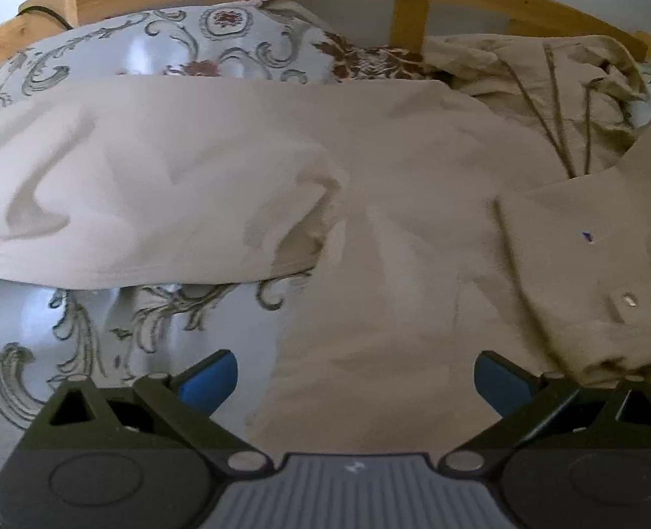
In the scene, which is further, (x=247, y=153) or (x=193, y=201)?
(x=247, y=153)

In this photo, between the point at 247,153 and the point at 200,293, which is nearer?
the point at 200,293

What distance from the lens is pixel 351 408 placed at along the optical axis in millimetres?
186

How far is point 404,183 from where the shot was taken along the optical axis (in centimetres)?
30.3

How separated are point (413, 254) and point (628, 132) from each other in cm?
34.8

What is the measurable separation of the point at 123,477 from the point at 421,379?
17.5 centimetres

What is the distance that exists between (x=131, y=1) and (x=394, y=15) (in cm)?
37.1

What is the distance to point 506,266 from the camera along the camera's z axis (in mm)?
261

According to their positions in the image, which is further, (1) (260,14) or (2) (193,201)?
(1) (260,14)

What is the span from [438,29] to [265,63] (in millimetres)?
273

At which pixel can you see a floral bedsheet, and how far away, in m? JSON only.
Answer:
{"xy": [102, 317], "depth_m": 0.196}

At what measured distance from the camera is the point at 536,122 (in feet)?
1.115

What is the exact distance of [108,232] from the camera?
21.4cm

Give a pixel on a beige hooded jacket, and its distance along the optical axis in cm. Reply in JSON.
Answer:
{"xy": [402, 216], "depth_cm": 28.0}

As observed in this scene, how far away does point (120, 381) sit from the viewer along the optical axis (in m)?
0.175

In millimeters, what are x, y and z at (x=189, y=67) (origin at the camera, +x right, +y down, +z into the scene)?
(-138, -193, 312)

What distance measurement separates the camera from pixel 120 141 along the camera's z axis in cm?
24.2

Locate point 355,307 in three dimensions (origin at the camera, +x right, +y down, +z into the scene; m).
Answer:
(0.018, 0.026, 0.226)

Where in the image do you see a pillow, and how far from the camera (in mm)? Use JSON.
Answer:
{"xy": [202, 42], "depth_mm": 327}

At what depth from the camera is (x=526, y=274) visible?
0.832 ft
